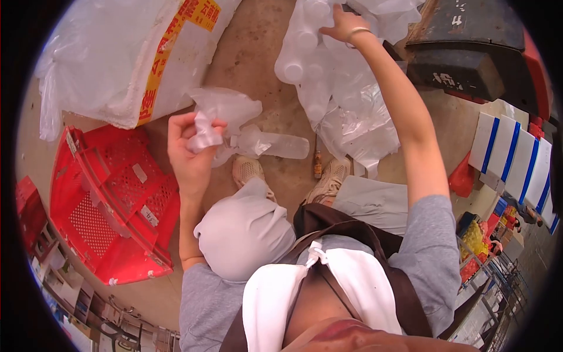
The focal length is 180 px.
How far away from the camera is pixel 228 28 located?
1.187 feet

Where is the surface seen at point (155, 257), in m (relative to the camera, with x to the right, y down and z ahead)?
(-0.293, 0.185, 0.276)

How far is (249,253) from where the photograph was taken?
188mm

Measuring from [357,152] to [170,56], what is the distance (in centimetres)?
60.5

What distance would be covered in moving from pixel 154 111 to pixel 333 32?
1.126 ft

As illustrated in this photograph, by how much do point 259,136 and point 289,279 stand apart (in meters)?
0.390

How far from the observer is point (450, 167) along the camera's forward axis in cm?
72.9

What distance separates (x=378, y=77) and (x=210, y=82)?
42.7 centimetres

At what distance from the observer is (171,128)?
0.183 meters

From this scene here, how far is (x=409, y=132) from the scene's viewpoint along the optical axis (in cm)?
23.6

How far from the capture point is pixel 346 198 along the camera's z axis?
0.477 m

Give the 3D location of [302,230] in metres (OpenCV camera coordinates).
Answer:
(0.025, 0.122, 0.368)

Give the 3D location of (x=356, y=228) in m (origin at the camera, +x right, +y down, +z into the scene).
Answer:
(0.104, 0.087, 0.261)

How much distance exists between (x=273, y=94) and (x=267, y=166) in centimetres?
23.0

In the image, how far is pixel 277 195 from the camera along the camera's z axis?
639 millimetres

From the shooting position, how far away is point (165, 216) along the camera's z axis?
1.285ft

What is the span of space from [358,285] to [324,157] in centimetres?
50.8

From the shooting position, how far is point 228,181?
0.566 metres
